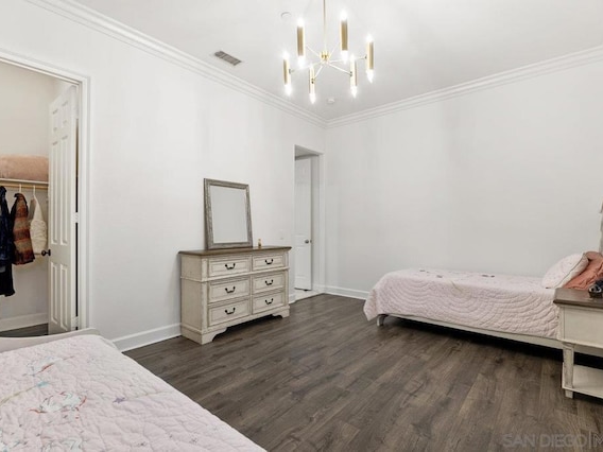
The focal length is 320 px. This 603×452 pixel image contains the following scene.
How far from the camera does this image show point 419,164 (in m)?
4.57

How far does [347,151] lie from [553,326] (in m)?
3.57

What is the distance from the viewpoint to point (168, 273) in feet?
10.7

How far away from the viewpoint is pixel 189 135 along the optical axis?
346 cm

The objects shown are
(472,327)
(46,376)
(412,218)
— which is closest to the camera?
(46,376)

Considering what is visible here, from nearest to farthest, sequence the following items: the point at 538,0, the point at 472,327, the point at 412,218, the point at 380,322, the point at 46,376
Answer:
the point at 46,376
the point at 538,0
the point at 472,327
the point at 380,322
the point at 412,218

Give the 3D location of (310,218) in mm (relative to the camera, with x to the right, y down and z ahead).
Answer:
(155, -144, 5677)

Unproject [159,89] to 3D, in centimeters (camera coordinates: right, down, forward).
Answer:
(-146, -140, 319)

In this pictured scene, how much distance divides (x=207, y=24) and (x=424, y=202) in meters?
3.44

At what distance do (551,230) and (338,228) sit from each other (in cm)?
280

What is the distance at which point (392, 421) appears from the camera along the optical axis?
191 centimetres

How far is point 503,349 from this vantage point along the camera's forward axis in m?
3.09

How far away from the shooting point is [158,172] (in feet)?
10.4

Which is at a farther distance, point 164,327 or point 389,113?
point 389,113

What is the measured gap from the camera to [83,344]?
1.48m

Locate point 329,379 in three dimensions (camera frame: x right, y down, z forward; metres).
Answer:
(0.21, 1.17, 2.42)

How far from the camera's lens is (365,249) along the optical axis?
508 centimetres

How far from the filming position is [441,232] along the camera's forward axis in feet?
14.5

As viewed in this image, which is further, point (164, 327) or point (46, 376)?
point (164, 327)

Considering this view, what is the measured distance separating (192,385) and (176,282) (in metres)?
1.33

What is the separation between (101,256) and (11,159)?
184 cm

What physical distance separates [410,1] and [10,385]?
3407 millimetres
